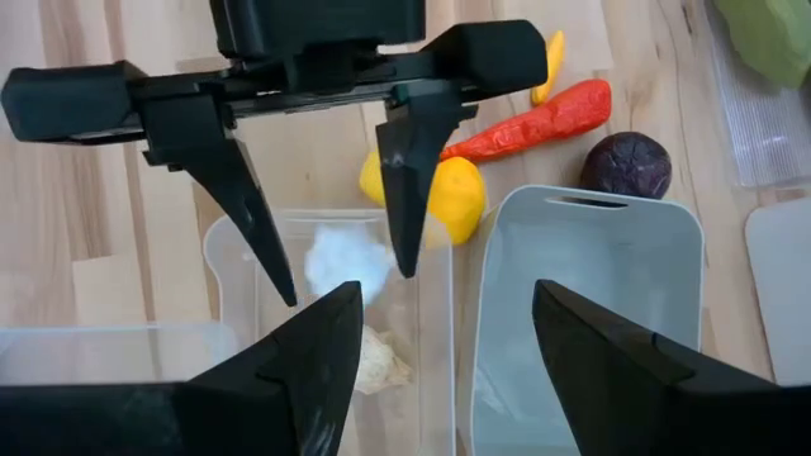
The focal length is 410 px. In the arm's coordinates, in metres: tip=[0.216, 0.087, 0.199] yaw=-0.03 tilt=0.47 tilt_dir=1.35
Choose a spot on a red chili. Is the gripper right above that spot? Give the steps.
Red chili: pixel (575, 112)
Spot straight below the gripper: (396, 282)
Error right in the image ≈ 0.132 m
Error up in the image ≈ 0.129 m
Image right, in the arm's axes = (cos(yaw), sin(yaw)) = (cos(-0.03), sin(-0.03)) = (1.000, -0.030)
Image up, in the arm's axes = (-sin(yaw), cos(yaw)) = (0.030, 1.000)
Move = error right × image right + error up × image up = 0.132 × (1.000, -0.030) + 0.129 × (0.030, 1.000) = (0.136, 0.125) m
Target = tip + move = (0.216, 0.087) + (0.136, 0.125) = (0.352, 0.212) m
Length of the move = √(0.136² + 0.125²) = 0.185 m
Lined up (within 0.02 m)? 0.185 ≥ 0.02, so no
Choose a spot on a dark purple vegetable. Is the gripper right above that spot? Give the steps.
Dark purple vegetable: pixel (626, 169)
Spot straight below the gripper: (396, 282)
Error right in the image ≈ 0.161 m
Error up in the image ≈ 0.082 m
Image right, in the arm's axes = (cos(yaw), sin(yaw)) = (cos(-0.03), sin(-0.03)) = (1.000, -0.030)
Image up, in the arm's axes = (-sin(yaw), cos(yaw)) = (0.030, 1.000)
Move = error right × image right + error up × image up = 0.161 × (1.000, -0.030) + 0.082 × (0.030, 1.000) = (0.163, 0.077) m
Target = tip + move = (0.216, 0.087) + (0.163, 0.077) = (0.379, 0.164) m
Length of the move = √(0.163² + 0.077²) = 0.180 m
Lined up (within 0.02 m)? 0.180 ≥ 0.02, so no
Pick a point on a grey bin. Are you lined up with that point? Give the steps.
Grey bin: pixel (612, 245)
Spot straight below the gripper: (396, 282)
Error right in the image ≈ 0.175 m
Error up in the image ≈ 0.030 m
Image right, in the arm's axes = (cos(yaw), sin(yaw)) = (cos(-0.03), sin(-0.03)) = (1.000, -0.030)
Image up, in the arm's axes = (-sin(yaw), cos(yaw)) = (0.030, 1.000)
Move = error right × image right + error up × image up = 0.175 × (1.000, -0.030) + 0.030 × (0.030, 1.000) = (0.176, 0.025) m
Target = tip + move = (0.216, 0.087) + (0.176, 0.025) = (0.392, 0.112) m
Length of the move = √(0.176² + 0.025²) = 0.178 m
Lined up (within 0.02 m)? 0.178 ≥ 0.02, so no
